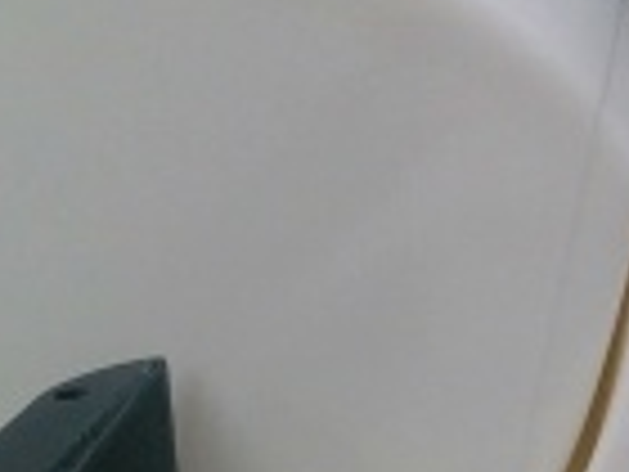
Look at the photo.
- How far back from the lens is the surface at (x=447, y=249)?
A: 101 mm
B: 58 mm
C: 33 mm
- A
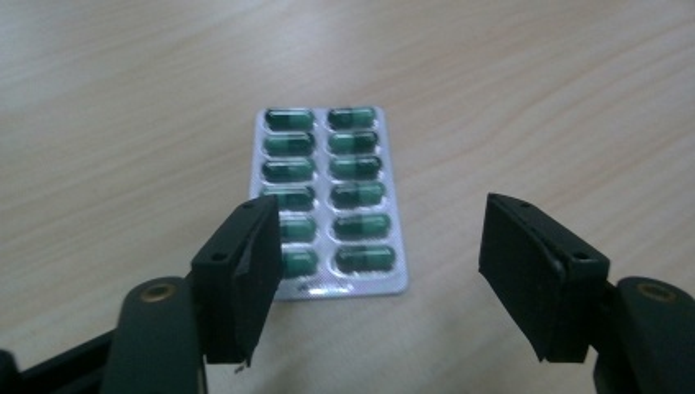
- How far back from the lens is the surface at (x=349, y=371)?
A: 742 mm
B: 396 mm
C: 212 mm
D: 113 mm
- D
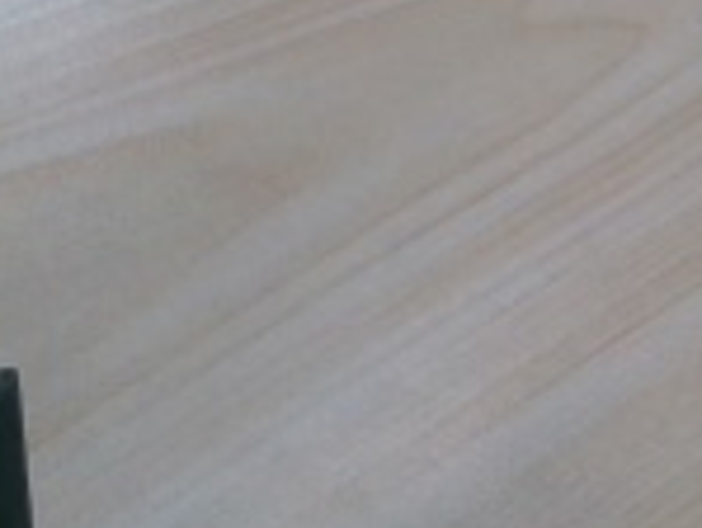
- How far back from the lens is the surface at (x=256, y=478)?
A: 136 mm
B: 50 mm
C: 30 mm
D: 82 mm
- A
